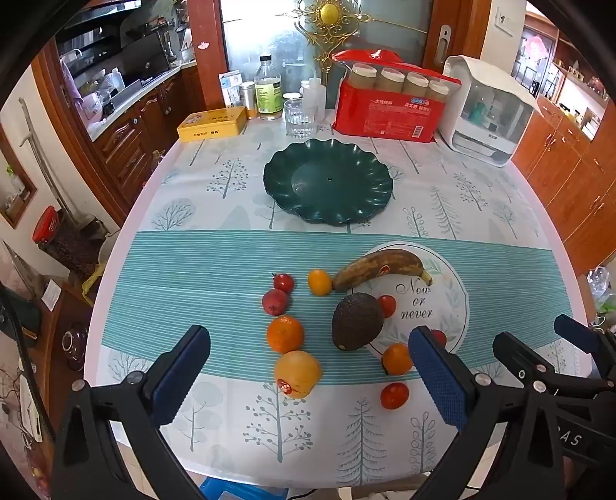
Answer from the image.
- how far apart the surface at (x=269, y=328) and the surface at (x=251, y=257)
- 12.5 cm.
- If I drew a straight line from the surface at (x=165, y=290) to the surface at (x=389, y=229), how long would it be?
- 38.1 cm.
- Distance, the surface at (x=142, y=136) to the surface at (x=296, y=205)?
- 151.9 cm.
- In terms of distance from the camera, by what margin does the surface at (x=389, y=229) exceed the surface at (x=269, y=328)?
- 11.4 cm.
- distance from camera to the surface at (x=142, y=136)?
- 114.3 cm.
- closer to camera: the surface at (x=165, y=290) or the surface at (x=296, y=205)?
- The surface at (x=165, y=290).
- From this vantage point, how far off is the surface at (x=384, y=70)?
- 38.0 cm.
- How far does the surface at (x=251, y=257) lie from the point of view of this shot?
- 35.3 cm.
